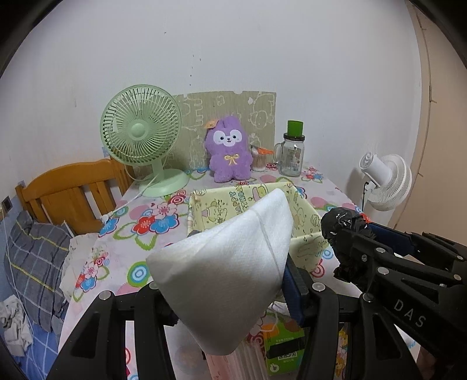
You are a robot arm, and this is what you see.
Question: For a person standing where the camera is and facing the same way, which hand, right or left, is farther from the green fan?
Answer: right

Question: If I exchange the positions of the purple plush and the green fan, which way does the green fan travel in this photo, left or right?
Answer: right

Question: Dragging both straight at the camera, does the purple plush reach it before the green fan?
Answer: no

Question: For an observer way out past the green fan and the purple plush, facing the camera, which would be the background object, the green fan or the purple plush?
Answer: the green fan

